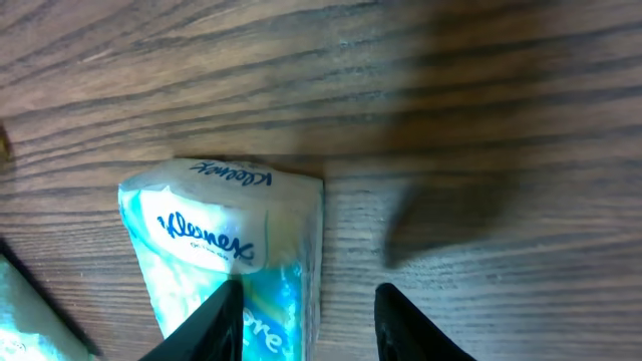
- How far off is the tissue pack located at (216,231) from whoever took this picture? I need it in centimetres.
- 8.4 centimetres
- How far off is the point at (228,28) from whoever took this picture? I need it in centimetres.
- 8.3 centimetres
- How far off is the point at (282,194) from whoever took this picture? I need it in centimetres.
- 8.7 centimetres
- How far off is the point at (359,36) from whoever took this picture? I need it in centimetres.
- 7.6 centimetres
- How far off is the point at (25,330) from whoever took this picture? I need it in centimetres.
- 15.6 centimetres
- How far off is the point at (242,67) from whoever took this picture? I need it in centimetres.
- 8.6 centimetres
